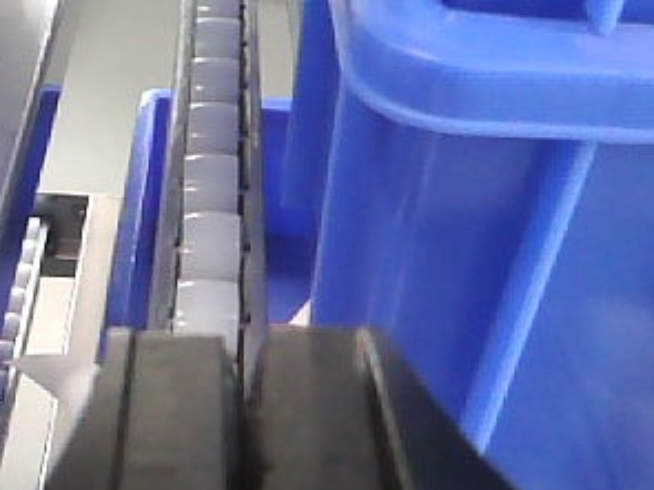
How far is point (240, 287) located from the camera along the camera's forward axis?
0.39 m

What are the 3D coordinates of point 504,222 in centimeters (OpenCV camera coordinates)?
(3.6, -0.5, 22.9)

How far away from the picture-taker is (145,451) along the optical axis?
0.09 metres

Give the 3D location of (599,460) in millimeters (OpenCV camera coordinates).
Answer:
(66, 52, 286)

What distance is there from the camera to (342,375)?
4.05 inches

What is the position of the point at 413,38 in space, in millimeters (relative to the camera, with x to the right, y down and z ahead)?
(15, -35, 185)

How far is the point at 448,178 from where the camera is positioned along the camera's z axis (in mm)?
218

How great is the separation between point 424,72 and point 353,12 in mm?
20

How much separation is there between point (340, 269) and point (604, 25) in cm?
10.0

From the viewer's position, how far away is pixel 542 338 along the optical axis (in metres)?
0.25

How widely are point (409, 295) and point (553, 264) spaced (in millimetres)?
31

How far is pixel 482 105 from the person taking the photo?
0.18m

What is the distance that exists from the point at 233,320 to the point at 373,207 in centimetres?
13.4

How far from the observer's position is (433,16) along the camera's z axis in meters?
0.19

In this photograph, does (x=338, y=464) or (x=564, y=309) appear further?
(x=564, y=309)

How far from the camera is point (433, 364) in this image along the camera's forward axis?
265 millimetres

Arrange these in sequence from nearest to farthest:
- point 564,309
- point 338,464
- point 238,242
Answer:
1. point 338,464
2. point 564,309
3. point 238,242

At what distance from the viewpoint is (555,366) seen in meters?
0.26

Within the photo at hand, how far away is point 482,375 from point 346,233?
44mm

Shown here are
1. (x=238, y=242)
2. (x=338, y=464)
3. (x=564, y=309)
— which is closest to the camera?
(x=338, y=464)

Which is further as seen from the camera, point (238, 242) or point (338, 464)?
point (238, 242)
